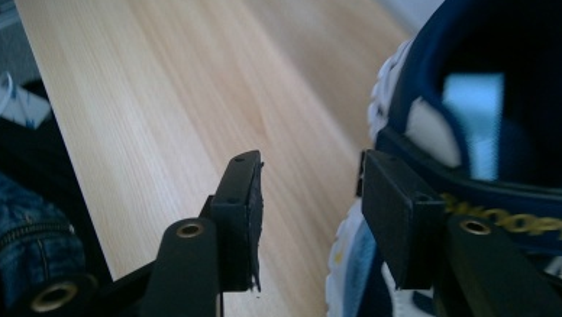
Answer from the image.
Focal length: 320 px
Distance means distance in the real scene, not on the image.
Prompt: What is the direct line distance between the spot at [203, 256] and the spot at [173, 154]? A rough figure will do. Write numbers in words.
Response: Sixteen centimetres

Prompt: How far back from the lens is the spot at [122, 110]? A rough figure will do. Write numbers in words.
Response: Twenty-three centimetres

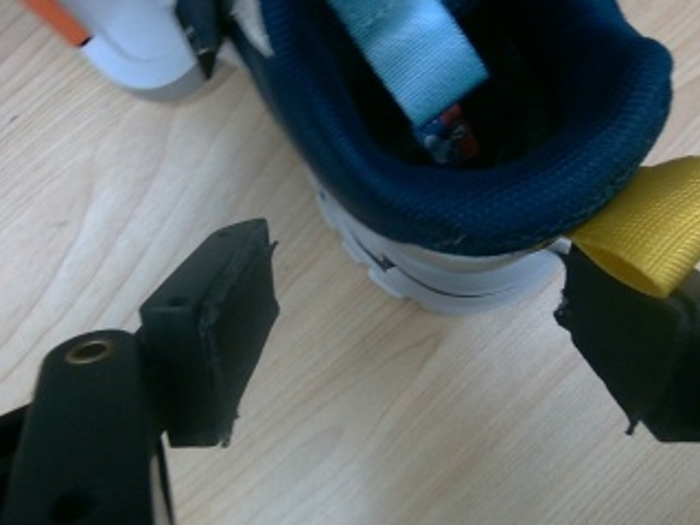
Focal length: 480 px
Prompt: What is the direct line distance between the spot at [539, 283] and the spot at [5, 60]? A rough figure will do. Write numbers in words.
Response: Twenty-one centimetres

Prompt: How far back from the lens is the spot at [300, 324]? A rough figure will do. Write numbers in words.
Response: Seventeen centimetres

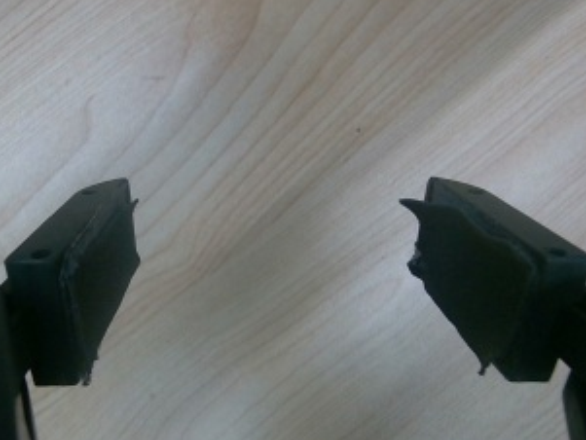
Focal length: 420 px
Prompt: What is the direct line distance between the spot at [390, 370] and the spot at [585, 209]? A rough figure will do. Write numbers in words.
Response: Ten centimetres

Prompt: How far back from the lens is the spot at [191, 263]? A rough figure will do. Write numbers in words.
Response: Sixteen centimetres

